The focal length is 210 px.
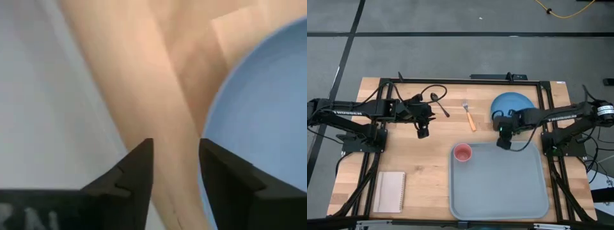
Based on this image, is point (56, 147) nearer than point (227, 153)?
No

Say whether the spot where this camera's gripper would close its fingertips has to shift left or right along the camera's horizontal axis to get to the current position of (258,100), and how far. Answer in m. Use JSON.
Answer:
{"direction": "right", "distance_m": 0.077}

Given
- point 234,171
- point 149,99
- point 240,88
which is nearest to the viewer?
point 234,171

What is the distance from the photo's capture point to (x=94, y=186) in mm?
61

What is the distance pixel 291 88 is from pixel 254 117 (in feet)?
0.14

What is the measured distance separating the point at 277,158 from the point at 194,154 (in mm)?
76

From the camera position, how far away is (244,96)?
0.546 feet

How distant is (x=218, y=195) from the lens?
7.9cm

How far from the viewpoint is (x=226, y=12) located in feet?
0.61

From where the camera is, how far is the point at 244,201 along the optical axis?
2.44 inches

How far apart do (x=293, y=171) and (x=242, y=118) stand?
0.08 metres

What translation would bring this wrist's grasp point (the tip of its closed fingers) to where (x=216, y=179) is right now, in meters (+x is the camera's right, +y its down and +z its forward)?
(0.013, 0.008, -0.027)

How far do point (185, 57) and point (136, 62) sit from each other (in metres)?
0.04

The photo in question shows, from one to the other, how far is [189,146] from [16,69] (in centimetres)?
16.2

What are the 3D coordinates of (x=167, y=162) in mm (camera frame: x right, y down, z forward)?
(13, 44, 190)

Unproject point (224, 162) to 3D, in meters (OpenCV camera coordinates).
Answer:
(0.026, 0.018, 0.076)

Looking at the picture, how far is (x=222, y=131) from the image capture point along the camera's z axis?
0.16 m

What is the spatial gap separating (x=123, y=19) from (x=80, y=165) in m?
0.13

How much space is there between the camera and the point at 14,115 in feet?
0.56

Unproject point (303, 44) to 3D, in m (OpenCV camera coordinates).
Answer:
(0.122, -0.058, 0.165)

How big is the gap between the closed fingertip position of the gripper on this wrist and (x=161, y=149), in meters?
0.08

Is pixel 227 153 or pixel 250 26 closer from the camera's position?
pixel 227 153

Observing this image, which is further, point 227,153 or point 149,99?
point 149,99

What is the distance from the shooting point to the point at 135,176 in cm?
7.0

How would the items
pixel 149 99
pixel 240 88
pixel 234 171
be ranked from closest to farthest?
pixel 234 171
pixel 240 88
pixel 149 99

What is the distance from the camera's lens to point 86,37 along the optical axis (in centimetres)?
17.7

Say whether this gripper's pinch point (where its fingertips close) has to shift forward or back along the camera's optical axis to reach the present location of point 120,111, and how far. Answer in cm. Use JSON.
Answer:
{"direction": "forward", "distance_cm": 7.4}
